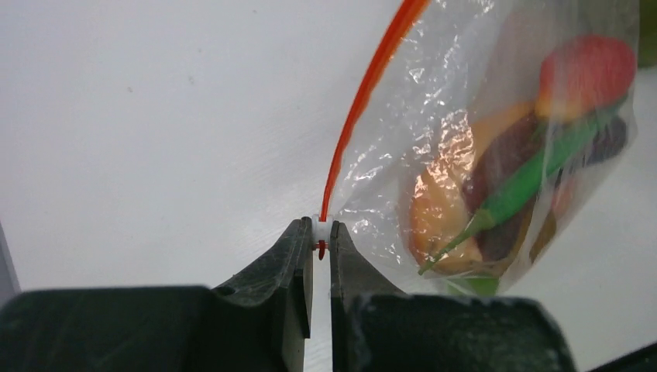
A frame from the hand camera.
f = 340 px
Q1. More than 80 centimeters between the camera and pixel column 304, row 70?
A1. Nope

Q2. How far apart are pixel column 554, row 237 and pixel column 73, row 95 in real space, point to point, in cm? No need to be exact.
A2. 53 centimeters

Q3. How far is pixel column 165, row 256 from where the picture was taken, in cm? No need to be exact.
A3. 35 centimeters

